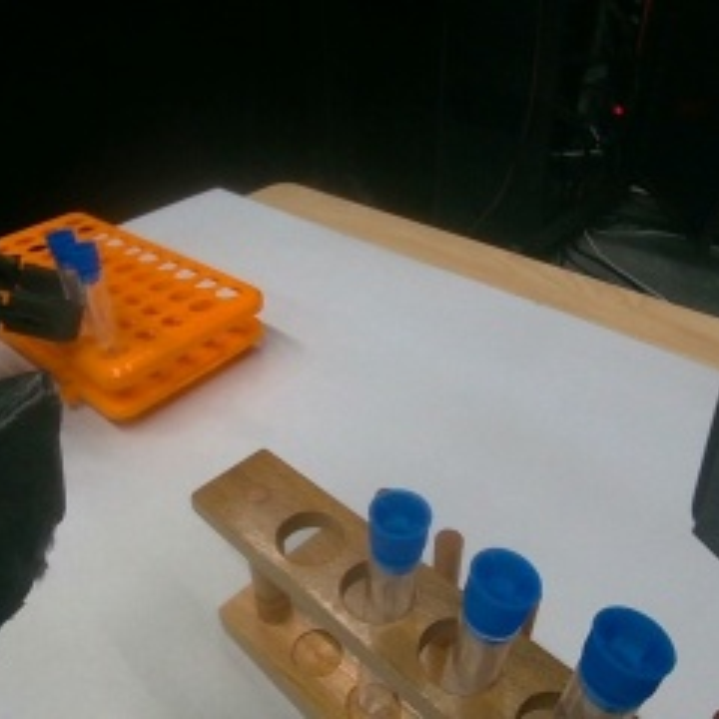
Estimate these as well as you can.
The wooden tube rack near (310, 654) lies, in relation to the orange rack near (187, 307), on the right side of it in the image.
Horizontal move in the image needed to bring the wooden tube rack near (310, 654) to the blue cap near (504, 582): right.
Toward the orange rack near (187, 307), the blue cap near (504, 582) must move in the image in this vertical direction: up.
Pushing the orange rack near (187, 307) to the wooden tube rack near (310, 654) moves it, in depth from the camera, closer
